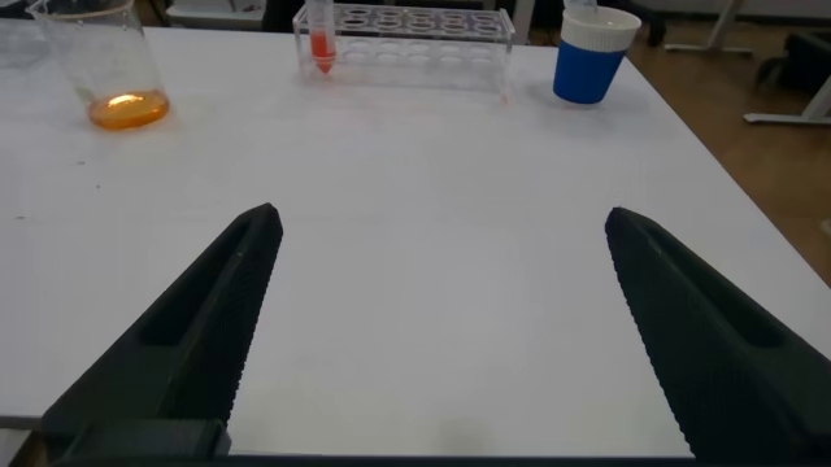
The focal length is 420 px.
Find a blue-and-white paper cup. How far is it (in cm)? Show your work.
Pixel: (595, 43)
Endpoints: (558, 50), (621, 59)
Apparent size = sqrt((621 - 558)^2 + (59 - 50)^2) = 64 px
Actual size ≈ 6.5 cm
Depth = focal length * actual size / apparent size = 420 * 6.5 / 64 = 42.7 cm
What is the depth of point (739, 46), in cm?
275.2
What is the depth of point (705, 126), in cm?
195.1
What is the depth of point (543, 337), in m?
0.262
